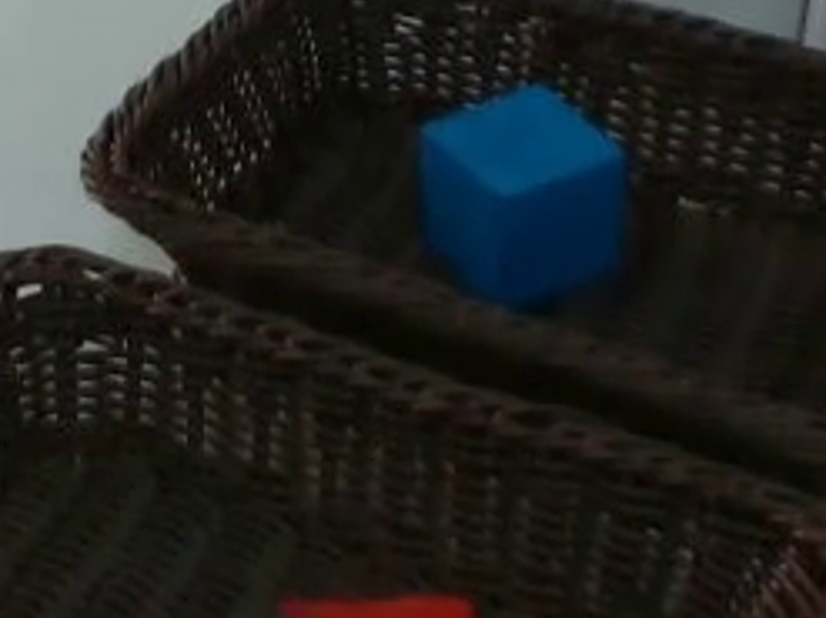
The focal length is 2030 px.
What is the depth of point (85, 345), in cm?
64.3
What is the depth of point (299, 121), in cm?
76.4
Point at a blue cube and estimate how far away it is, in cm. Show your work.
Location: (516, 175)
Edges: (423, 197), (627, 197)
Size in the image = 627 - 423 = 204 px
Real size: about 6.7 cm
Depth = focal length * real size / size in the image = 2030 * 6.7 / 204 = 66.7 cm
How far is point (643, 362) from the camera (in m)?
0.584
